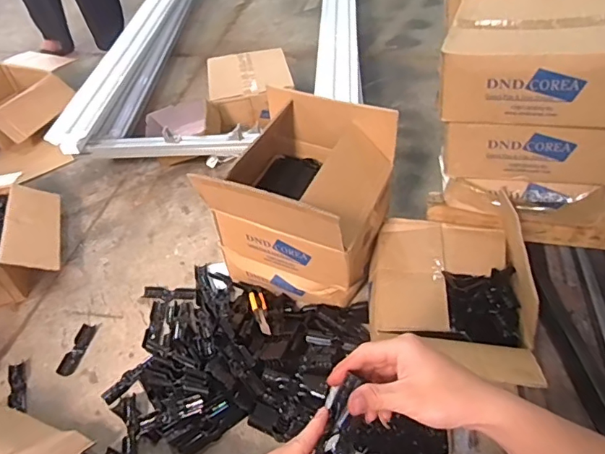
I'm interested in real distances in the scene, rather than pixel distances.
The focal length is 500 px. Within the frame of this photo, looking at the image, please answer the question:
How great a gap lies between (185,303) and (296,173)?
0.41 metres

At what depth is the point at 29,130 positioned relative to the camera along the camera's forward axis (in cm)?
169.5

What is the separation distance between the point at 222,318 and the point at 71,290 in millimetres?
423

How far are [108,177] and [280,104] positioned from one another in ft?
2.41

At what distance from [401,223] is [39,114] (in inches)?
51.45

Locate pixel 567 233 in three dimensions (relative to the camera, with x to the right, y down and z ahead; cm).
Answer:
(59.6, 1.6, 112.4)

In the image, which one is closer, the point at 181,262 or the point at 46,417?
the point at 46,417

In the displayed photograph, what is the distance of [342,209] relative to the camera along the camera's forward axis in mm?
1163

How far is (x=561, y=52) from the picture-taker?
2.593 ft

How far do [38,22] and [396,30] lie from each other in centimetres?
148.8

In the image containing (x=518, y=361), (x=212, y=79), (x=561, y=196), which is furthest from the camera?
(x=212, y=79)

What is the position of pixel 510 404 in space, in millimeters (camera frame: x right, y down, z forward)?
(180, 153, 431)

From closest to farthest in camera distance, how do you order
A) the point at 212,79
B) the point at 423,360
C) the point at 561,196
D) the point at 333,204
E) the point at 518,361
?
the point at 423,360, the point at 518,361, the point at 561,196, the point at 333,204, the point at 212,79

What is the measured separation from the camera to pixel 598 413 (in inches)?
36.46

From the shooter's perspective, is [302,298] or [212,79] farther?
[212,79]

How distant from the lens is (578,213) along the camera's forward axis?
103.5cm

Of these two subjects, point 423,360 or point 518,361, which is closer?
point 423,360

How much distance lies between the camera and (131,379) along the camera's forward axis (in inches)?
40.97

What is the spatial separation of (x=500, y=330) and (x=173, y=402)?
648mm

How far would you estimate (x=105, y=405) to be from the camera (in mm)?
1012

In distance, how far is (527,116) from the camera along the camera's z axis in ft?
2.91

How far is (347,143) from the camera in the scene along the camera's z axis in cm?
109.2

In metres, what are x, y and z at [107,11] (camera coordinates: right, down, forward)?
(-0.789, -0.870, 2.019)
